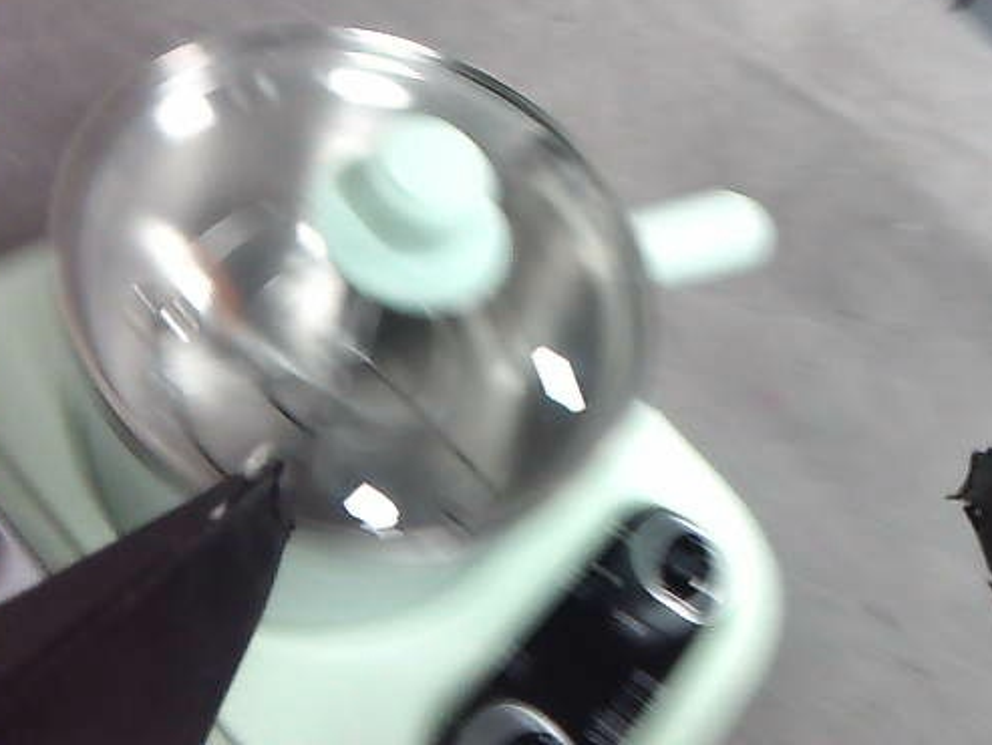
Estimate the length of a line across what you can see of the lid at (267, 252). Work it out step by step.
Actual size ≈ 15.5 cm
Edges: (60, 187), (639, 371)
Size in pixels = √((639 − 60)² + (371 − 187)²) = 608 px
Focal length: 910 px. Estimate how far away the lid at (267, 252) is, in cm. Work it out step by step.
Distance from the camera = focal length × actual size / size in pixels = 910 × 15.5 / 608 = 23.2 cm
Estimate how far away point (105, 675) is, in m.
0.086
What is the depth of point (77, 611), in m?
0.084
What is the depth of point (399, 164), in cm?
21.9
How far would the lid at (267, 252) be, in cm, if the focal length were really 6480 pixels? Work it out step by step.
Distance from the camera = focal length × actual size / size in pixels = 6480 × 15.5 / 608 = 165.2 cm
